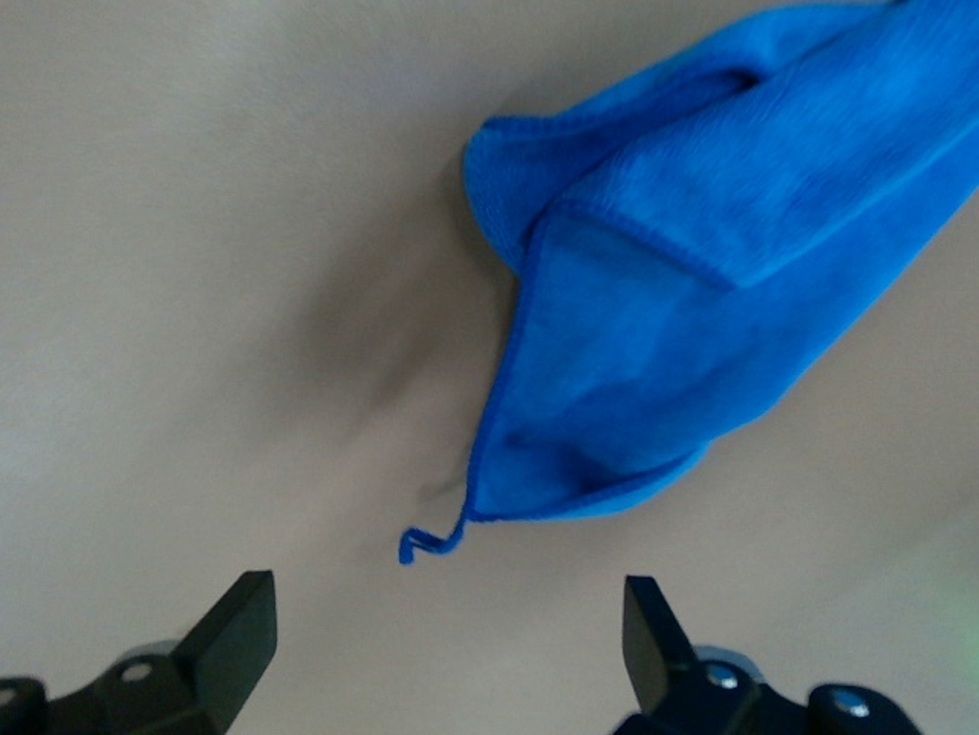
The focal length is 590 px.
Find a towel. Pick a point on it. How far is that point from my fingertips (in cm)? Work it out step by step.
Where the fingertips would meet: at (454, 585), depth: about 16.4 cm
Towel: at (695, 225), depth: about 20.4 cm
Forward = object depth - fingertip depth = 20.4 - 16.4 = 4.0 cm
Right of the fingertips: about 8.1 cm
Down from the fingertips: about -11.0 cm
Distance = sqrt(forward^2 + right^2 + down^2) = sqrt(4.0^2 + 8.1^2 + (-11.0)^2) = 14.2 cm
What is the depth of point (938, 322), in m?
0.26
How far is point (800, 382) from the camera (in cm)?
26.3
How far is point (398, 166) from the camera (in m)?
0.20
